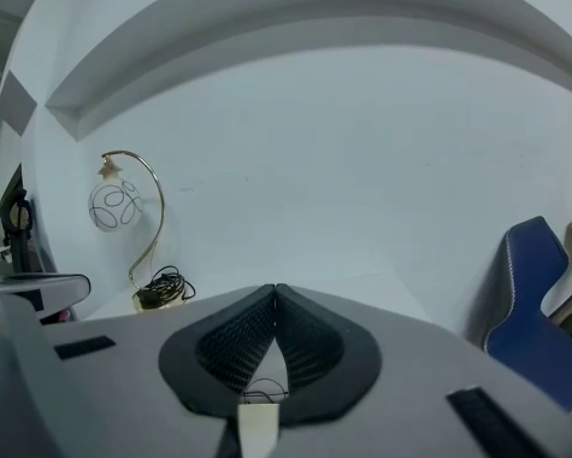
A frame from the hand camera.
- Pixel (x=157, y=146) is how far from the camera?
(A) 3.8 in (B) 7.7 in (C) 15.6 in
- (C) 15.6 in
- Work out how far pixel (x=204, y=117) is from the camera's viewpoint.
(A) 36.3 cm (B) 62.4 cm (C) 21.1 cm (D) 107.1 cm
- (A) 36.3 cm
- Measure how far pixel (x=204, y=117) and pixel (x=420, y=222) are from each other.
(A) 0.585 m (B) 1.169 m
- (A) 0.585 m
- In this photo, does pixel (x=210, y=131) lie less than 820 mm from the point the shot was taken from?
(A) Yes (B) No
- (A) Yes
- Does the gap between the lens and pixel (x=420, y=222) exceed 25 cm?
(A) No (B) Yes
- (B) Yes
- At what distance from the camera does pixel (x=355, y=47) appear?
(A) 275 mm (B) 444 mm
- (A) 275 mm
